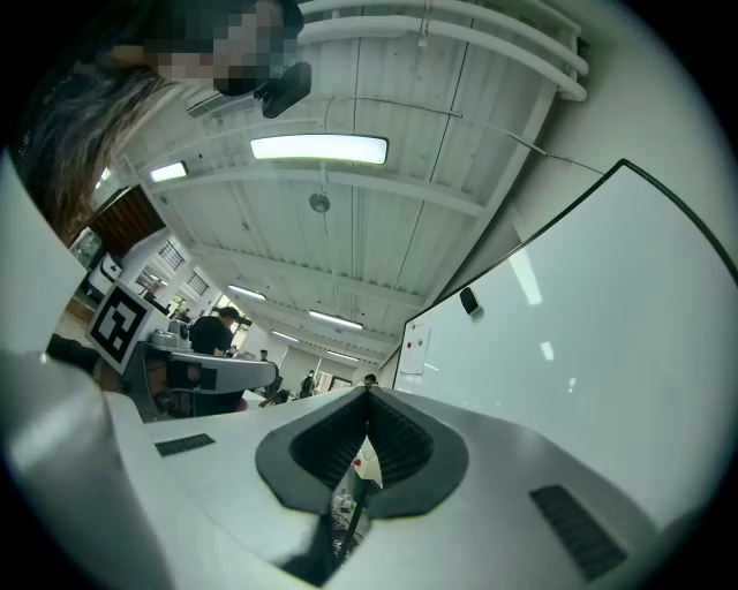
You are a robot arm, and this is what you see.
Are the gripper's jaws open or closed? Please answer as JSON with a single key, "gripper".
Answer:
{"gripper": "closed"}
distance camera the point at <246, 424>
(in centimeters) Round it.
Answer:
approximately 5 cm
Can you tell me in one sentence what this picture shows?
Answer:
It is a fisheye view from a gripper in a bright, white-ceilinged workspace, with a large whiteboard on the right and people in the background.
Say whether the eraser near <468, 301> is located less than 100 cm from the camera that shot this.
Answer:
yes
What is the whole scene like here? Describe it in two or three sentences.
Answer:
The camera looks past a gripper with dark, ridged fingertips into a large indoor room with a white ceiling, exposed pipes and long lights. A whiteboard with a dark eraser-like object on it fills the right side, while a black-and-white square marker is on the left. A person with a blurred face leans in at the top left, and others are at work farther back.
Can you see whether the point at <519, 234> or the point at <495, 337> is farther from the camera?
Answer:
the point at <519, 234>
